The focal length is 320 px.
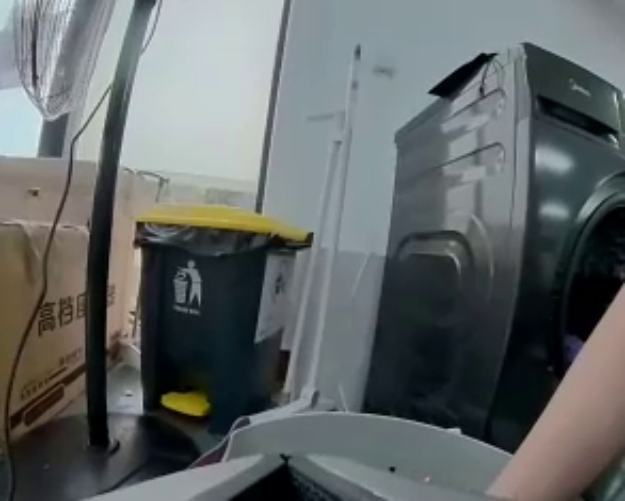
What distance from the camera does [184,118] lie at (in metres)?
1.298

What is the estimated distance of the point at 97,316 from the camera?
0.465 metres

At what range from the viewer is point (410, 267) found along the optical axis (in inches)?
28.40

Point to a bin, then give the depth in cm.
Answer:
(214, 322), 70.7 cm

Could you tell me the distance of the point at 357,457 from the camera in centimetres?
31.7

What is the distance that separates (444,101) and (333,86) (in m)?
0.571

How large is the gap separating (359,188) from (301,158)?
219mm

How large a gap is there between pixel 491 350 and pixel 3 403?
87.8 centimetres

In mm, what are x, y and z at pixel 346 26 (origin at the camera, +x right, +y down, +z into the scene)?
(133, -838, 1111)

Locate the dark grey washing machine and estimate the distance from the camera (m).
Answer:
(532, 241), 0.399 m

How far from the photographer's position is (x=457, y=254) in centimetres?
54.7

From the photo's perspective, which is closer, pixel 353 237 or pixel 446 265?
pixel 446 265

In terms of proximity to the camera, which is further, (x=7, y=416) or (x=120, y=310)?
(x=120, y=310)

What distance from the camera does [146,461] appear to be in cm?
48.6

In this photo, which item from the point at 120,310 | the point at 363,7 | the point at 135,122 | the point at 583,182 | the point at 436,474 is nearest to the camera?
the point at 436,474

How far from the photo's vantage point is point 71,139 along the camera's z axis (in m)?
1.197

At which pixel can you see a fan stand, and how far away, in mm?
(103,214), 473 mm

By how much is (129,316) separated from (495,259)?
1.148m

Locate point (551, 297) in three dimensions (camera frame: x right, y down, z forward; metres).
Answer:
(0.342, 0.057, 0.404)

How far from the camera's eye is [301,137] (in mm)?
1078
